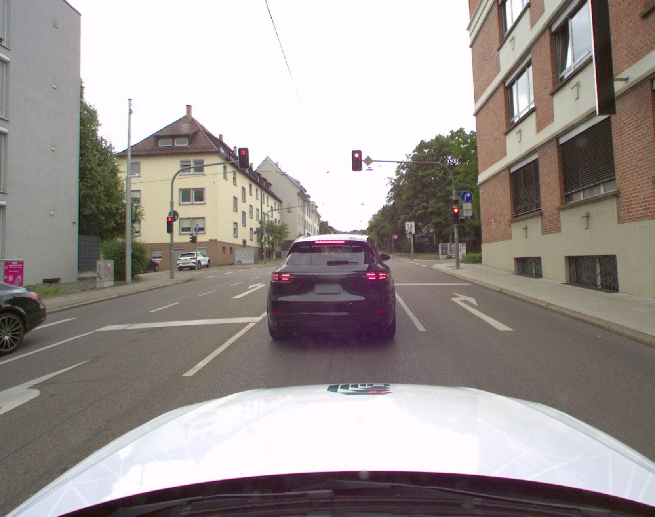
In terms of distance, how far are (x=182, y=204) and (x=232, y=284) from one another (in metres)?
25.1

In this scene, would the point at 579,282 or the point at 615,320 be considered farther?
the point at 579,282

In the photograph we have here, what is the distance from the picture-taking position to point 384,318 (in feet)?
18.0

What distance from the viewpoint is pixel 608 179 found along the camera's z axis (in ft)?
30.8

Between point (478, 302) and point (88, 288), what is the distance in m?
14.6

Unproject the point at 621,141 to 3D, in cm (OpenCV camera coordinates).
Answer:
(708, -278, 864)

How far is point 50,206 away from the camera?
17.2 metres

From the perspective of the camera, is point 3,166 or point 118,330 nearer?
point 118,330

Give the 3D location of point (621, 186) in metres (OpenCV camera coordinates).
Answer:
(7.13, -1.71, 8.73)

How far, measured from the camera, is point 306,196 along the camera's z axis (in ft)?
250

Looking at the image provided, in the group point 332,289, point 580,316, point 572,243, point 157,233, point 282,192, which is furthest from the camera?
point 282,192

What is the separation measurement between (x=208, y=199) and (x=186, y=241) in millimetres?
4611

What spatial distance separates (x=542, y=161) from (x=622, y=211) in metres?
4.36

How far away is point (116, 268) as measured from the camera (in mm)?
18372

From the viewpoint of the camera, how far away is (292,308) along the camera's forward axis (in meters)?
5.52

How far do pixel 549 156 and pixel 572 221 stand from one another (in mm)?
2544

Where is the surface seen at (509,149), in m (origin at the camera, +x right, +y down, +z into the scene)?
(7.56, -4.48, 15.24)

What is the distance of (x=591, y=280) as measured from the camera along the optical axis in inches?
405

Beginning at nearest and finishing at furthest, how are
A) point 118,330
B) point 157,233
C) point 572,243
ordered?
point 118,330 → point 572,243 → point 157,233

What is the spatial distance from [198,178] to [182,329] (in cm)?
3392

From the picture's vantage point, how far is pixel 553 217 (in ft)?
39.3

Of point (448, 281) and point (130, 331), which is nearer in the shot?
point (130, 331)

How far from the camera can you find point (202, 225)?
126 feet
